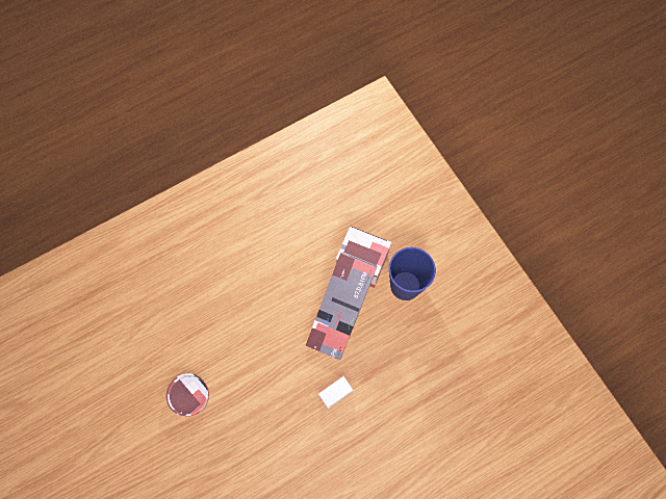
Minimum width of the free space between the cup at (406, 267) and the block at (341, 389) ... 17.5cm
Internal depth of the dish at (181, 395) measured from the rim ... 1.5cm
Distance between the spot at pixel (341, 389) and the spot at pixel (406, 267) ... 25.2cm
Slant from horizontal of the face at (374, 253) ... 0 deg
